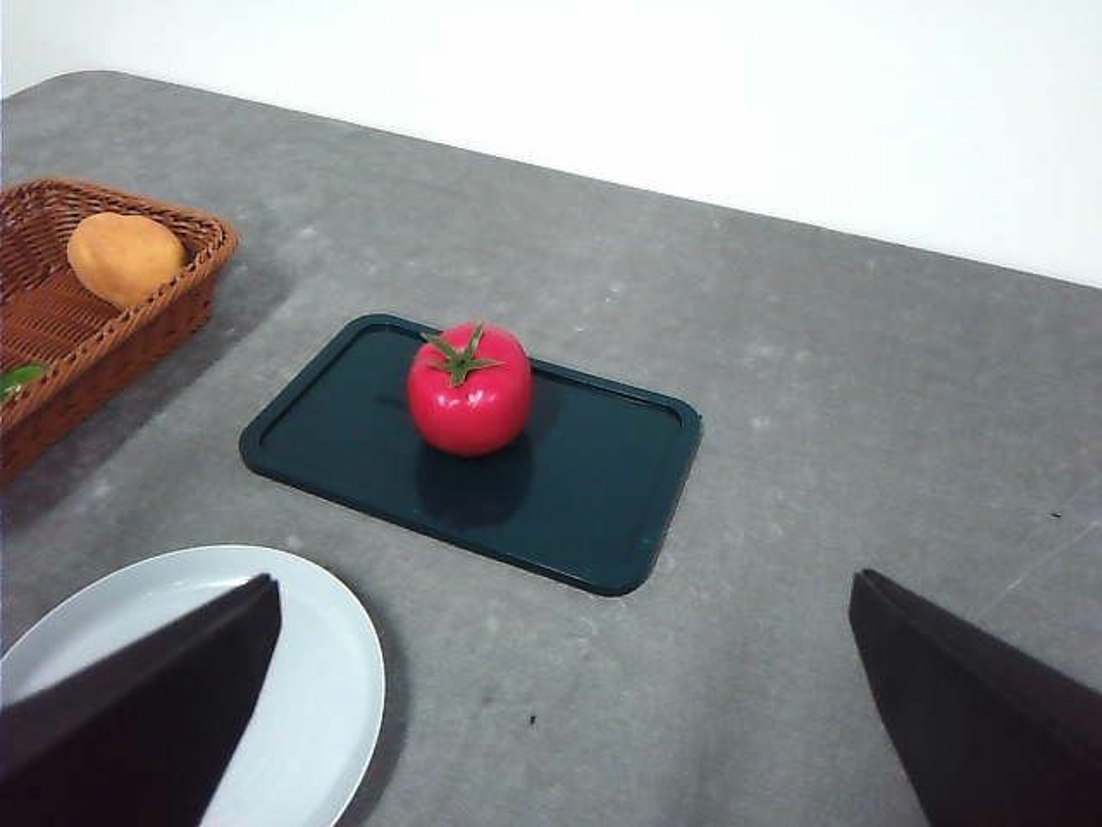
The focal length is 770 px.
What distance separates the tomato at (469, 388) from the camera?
45.5 centimeters
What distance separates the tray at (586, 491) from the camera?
47.8 centimeters
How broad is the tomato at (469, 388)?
7.5 centimeters
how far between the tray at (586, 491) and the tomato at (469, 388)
9.7 centimeters
